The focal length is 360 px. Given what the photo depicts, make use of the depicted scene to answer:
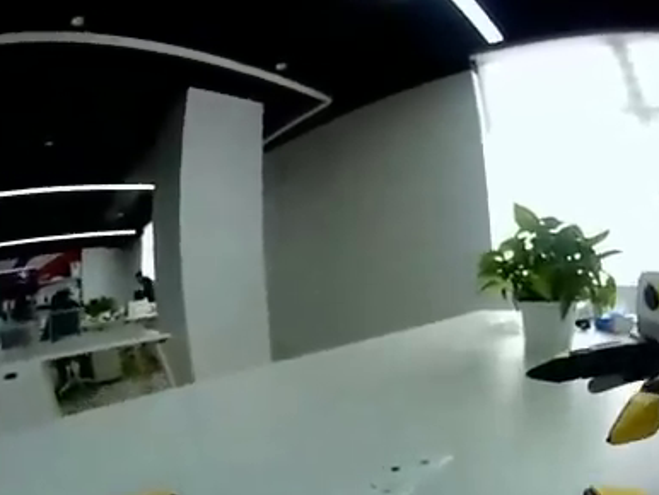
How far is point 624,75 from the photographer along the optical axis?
1633mm

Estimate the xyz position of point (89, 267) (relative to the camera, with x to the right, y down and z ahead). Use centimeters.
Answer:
(-378.0, 6.4, 480.8)

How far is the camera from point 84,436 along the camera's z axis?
0.436m

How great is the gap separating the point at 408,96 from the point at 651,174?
1.897 m

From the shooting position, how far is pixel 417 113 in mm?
2690

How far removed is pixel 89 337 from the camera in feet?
7.335

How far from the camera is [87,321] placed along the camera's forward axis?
3.712 metres

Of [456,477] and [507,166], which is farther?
[507,166]

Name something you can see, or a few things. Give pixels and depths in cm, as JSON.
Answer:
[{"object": "potted plant", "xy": [547, 267], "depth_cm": 70.5}, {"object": "white table", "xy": [323, 415], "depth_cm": 50.0}]

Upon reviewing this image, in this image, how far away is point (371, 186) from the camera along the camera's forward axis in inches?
115.57

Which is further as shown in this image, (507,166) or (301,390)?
(507,166)

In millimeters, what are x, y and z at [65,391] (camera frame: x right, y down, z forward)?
(-3258, 1448, 3256)

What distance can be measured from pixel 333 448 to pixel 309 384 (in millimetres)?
294

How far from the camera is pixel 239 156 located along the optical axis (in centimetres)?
269.9

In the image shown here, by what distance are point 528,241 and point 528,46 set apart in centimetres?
219.7

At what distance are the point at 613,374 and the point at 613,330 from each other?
36.60 inches

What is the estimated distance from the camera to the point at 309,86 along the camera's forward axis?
289.4cm

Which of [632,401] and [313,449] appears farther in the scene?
[313,449]
